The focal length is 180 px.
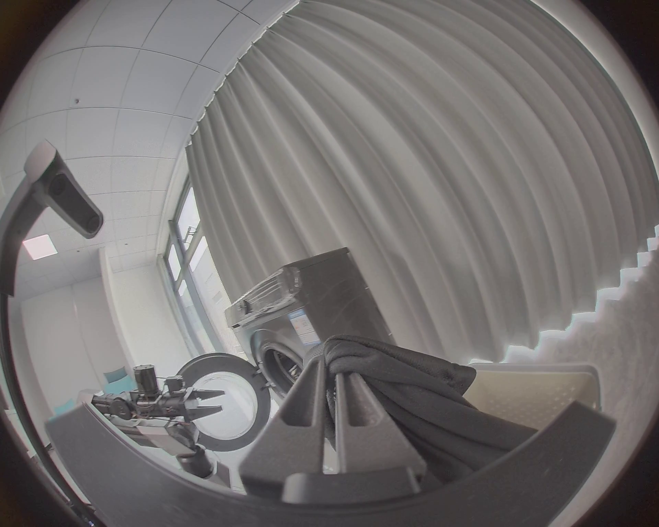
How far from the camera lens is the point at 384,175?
2.399 ft

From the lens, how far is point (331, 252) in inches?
27.94

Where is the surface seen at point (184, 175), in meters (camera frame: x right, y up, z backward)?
(-2.056, 1.248, -1.915)

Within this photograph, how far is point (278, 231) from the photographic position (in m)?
1.069

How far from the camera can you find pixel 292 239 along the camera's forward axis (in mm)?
1073

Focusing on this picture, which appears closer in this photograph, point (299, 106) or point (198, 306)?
point (299, 106)

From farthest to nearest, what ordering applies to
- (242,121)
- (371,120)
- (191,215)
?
(191,215) > (242,121) > (371,120)

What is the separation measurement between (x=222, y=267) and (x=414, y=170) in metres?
1.549

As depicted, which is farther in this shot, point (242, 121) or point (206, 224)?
point (206, 224)

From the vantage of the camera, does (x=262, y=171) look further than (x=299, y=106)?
Yes

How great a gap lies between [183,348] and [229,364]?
3693 millimetres

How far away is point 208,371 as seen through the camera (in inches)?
22.97

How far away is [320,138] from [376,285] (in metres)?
0.810

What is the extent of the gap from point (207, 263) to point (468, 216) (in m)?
2.754

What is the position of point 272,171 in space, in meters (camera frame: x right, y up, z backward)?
(-0.345, 0.556, -0.971)

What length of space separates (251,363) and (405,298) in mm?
827

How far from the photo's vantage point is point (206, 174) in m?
1.340

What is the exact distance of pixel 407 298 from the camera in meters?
0.806

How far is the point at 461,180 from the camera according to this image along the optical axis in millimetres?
567

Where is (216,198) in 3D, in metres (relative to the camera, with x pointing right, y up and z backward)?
(-0.924, 0.528, -1.255)

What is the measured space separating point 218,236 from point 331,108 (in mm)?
1256

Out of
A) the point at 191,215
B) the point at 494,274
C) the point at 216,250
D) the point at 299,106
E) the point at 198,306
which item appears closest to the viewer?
the point at 494,274

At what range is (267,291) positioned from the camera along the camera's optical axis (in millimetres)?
543
